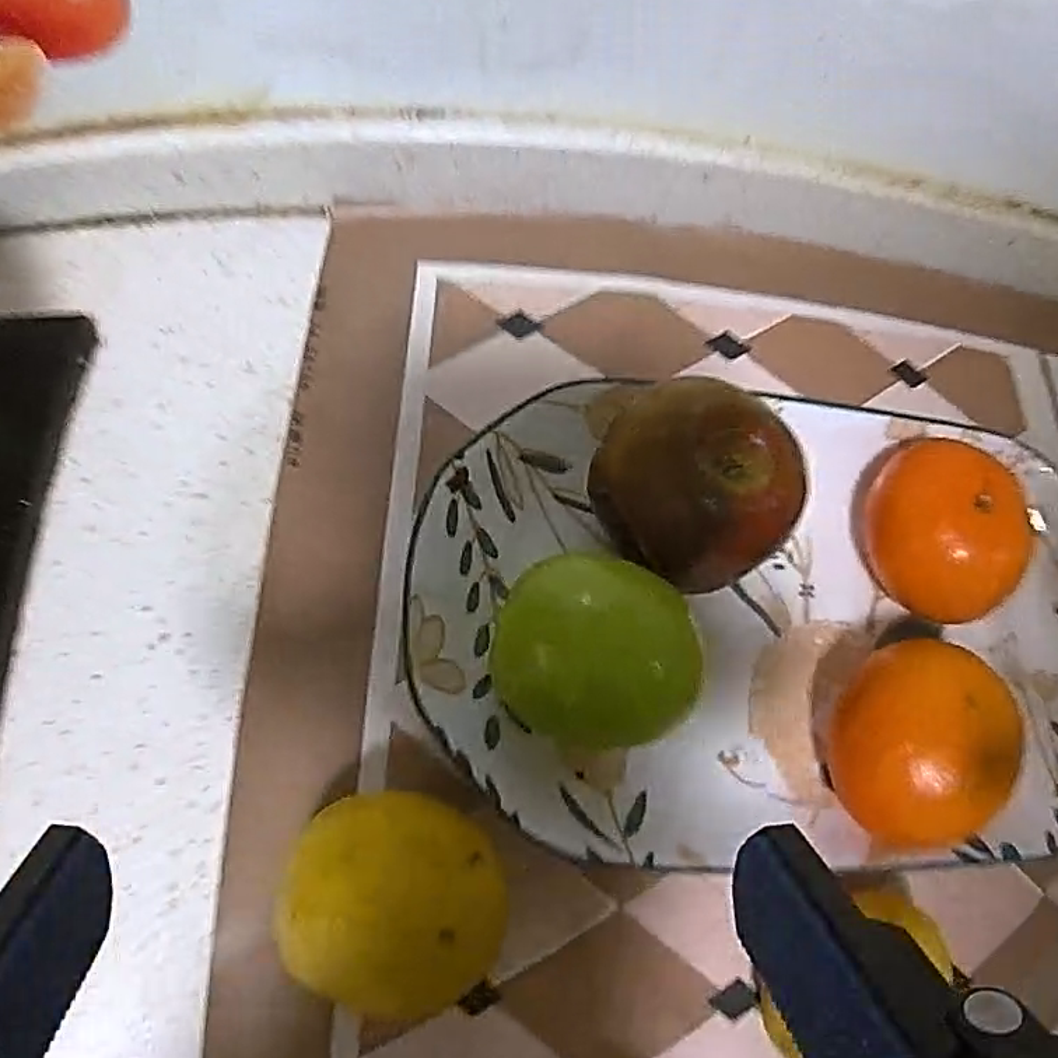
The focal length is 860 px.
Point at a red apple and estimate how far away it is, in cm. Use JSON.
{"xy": [700, 483], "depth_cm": 22.6}
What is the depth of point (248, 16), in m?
0.26
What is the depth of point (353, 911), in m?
0.20
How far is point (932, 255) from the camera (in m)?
0.32
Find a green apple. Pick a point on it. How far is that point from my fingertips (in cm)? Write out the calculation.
Where the fingertips would meet: pixel (415, 814), depth ≈ 13.1 cm
Green apple: pixel (595, 651), depth ≈ 21.7 cm
Ahead = object depth - fingertip depth = 21.7 - 13.1 = 8.6 cm
Right of the fingertips ≈ 4.6 cm
Down from the fingertips ≈ -1.9 cm
Distance = √(ahead² + right² + down²) = √(8.6² + 4.6² + (-1.9)²) = 9.9 cm
